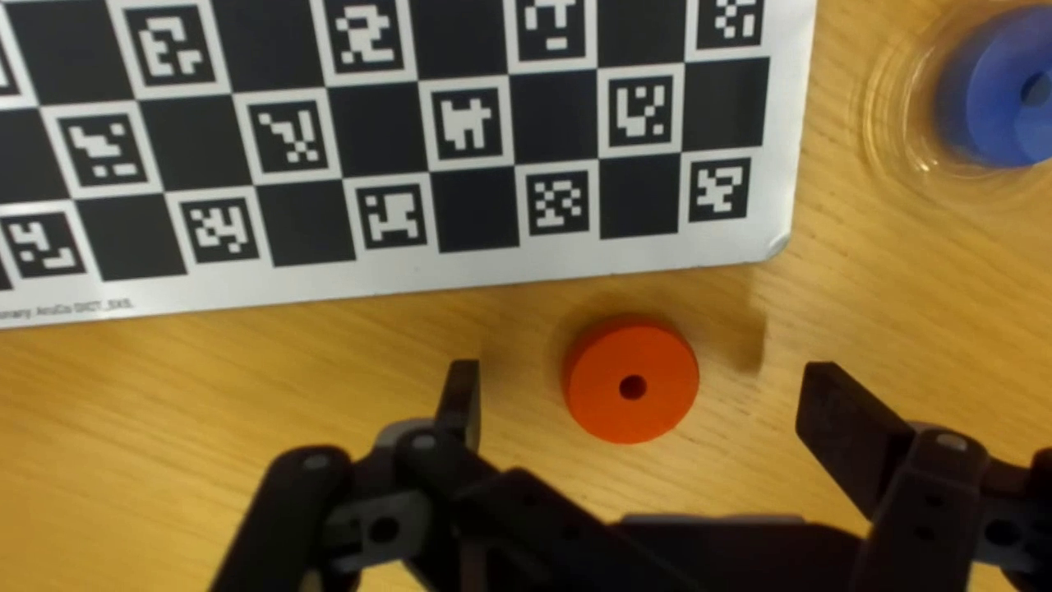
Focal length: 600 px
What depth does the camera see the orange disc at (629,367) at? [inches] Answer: Around 6.3 in.
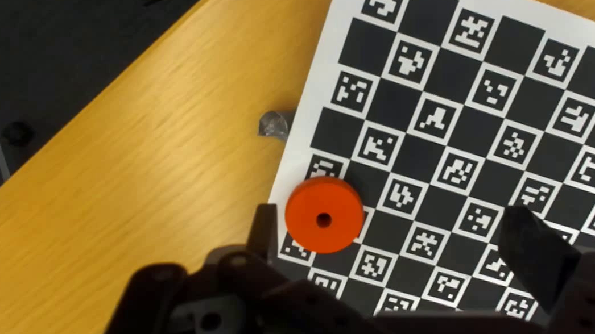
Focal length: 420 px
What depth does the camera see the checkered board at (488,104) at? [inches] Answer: Around 7.4 in.
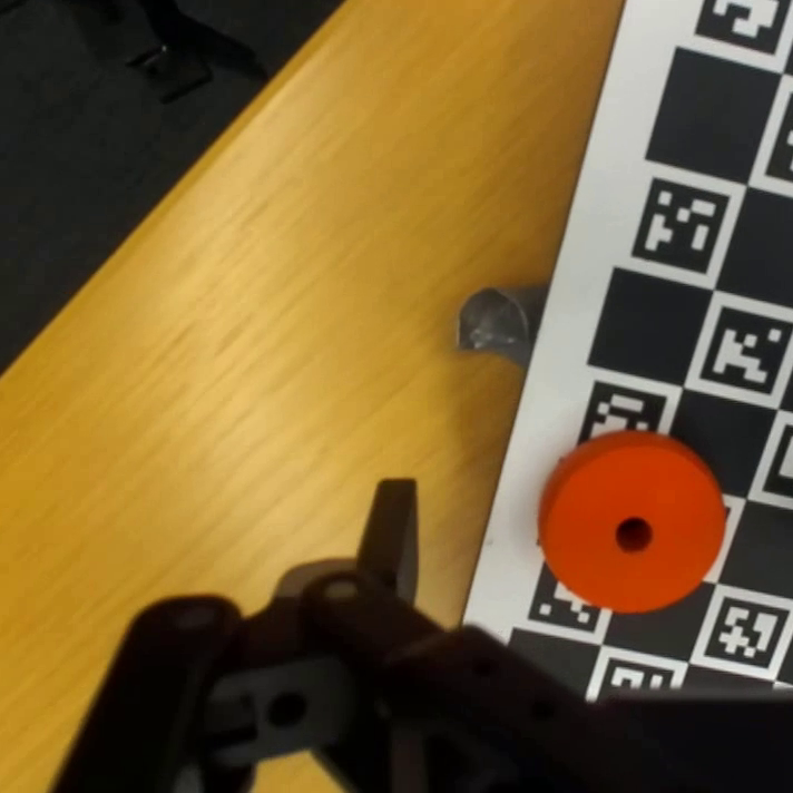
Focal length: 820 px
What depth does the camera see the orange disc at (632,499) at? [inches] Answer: Around 6.3 in.
